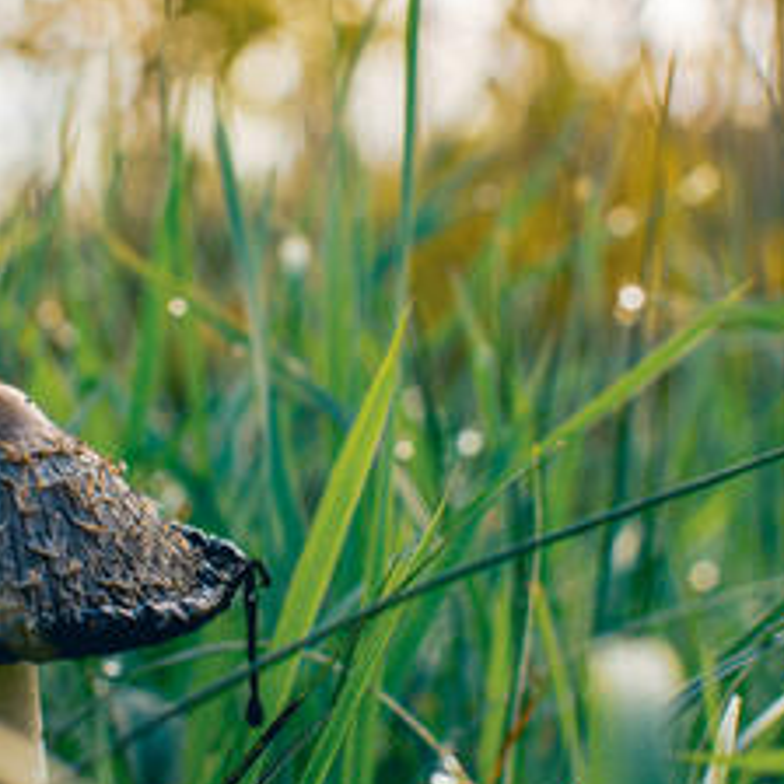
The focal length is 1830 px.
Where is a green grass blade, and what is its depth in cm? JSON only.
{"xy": [334, 516], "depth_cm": 25.1}
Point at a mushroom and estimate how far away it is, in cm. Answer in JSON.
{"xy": [8, 593], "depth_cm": 22.4}
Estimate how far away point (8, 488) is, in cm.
23.3
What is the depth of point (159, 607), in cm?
22.9
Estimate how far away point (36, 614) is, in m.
0.223
